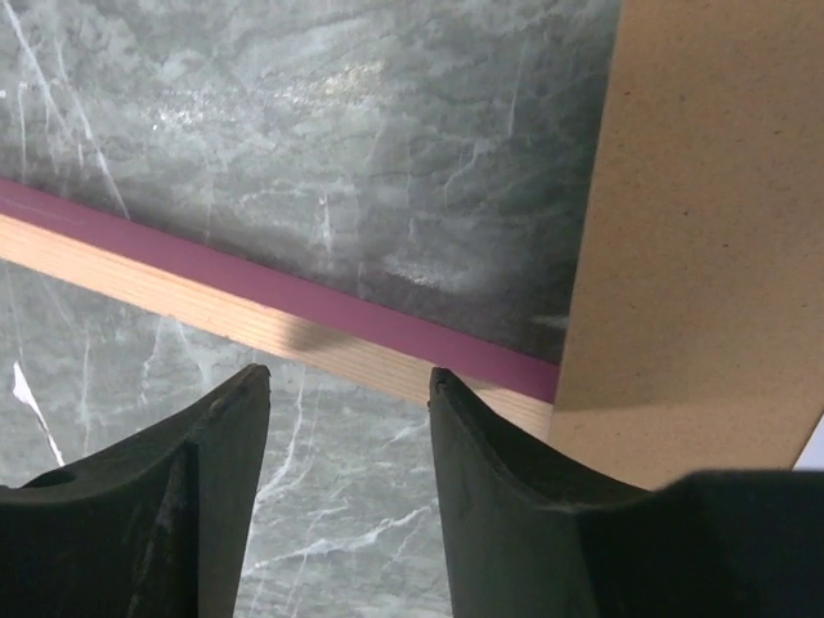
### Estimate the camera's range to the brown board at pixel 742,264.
4.1 inches, roughly.

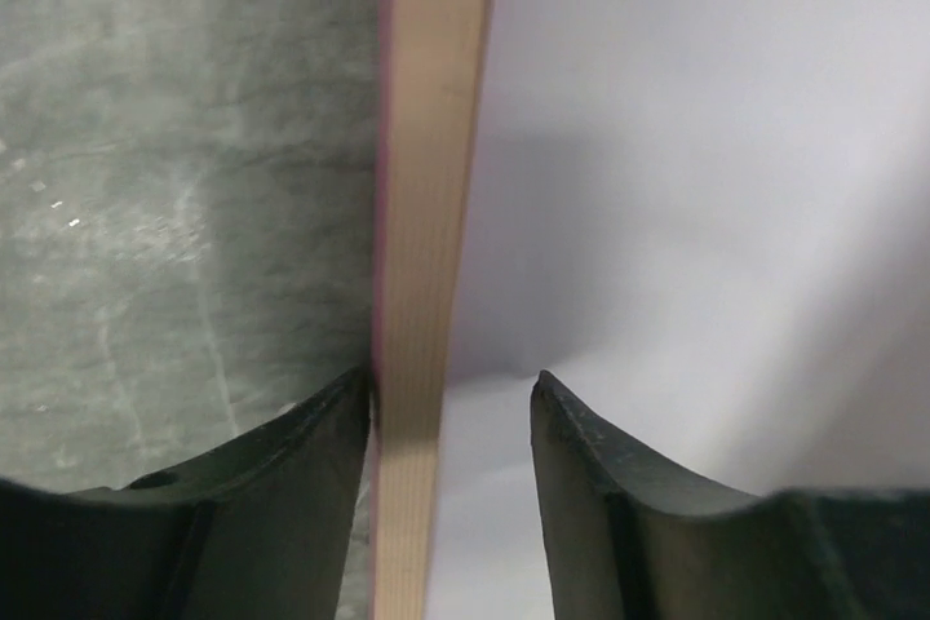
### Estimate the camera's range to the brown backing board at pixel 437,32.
4.1 inches, roughly.

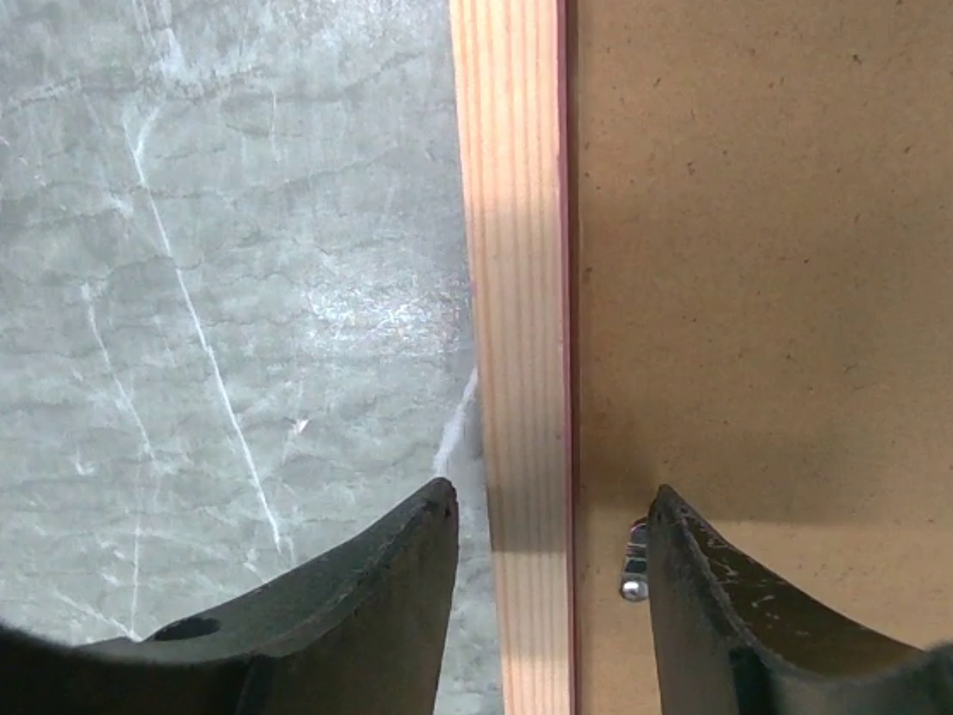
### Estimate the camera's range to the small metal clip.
6.7 inches, roughly.

